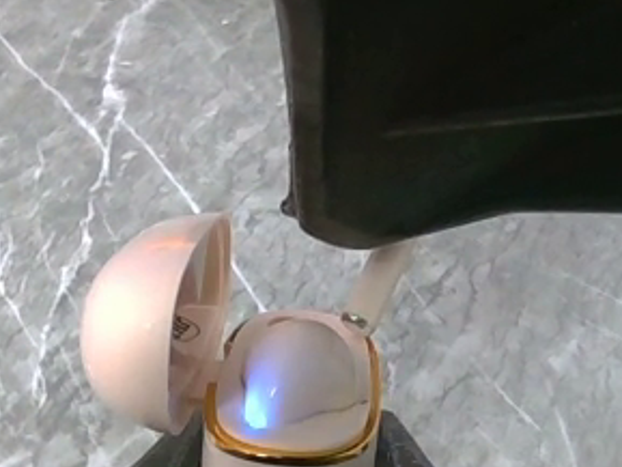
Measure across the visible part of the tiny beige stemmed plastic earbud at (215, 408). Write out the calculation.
Real size ≈ 3.4 cm
Endpoints: (92, 388), (375, 435)
Size in the image = √((375 - 92)² + (435 - 388)²) = 287 px
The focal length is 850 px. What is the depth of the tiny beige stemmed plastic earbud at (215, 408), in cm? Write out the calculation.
Depth = focal length × real size / size in the image = 850 × 3.4 / 287 = 10.1 cm
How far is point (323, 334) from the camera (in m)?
0.111
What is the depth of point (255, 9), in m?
0.566
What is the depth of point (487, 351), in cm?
41.0
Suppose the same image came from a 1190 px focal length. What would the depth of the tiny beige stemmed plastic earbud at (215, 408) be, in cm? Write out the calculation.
Depth = focal length × real size / size in the image = 1190 × 3.4 / 287 = 14.1 cm
